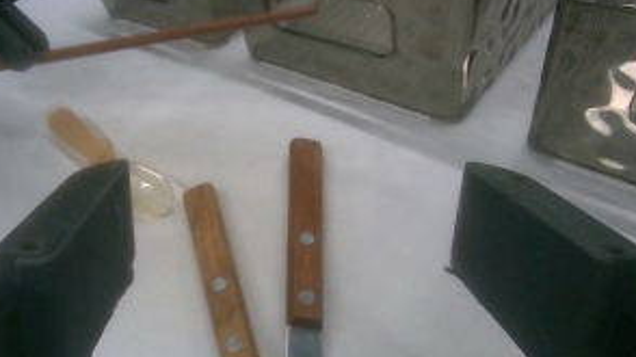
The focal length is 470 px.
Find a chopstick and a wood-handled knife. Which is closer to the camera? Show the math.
Chopstick: pixel (63, 53), depth ≈ 29.4 cm
Wood-handled knife: pixel (236, 345), depth ≈ 16.8 cm
Comparison: 16.8 < 29.4
Closer: wood-handled knife
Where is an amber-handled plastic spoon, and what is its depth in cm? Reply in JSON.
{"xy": [76, 133], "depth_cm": 29.9}
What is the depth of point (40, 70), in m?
0.38
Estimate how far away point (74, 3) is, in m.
0.47
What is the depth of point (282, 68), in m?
0.30
